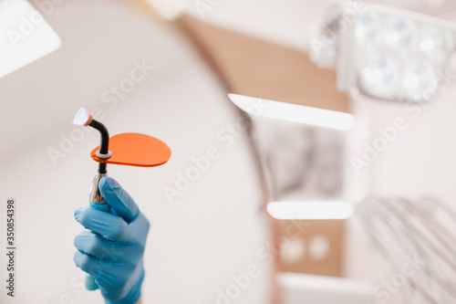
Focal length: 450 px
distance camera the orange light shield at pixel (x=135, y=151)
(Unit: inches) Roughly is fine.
21
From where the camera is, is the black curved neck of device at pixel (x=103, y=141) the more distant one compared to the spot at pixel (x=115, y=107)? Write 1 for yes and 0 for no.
0
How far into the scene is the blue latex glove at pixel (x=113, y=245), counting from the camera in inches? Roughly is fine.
23
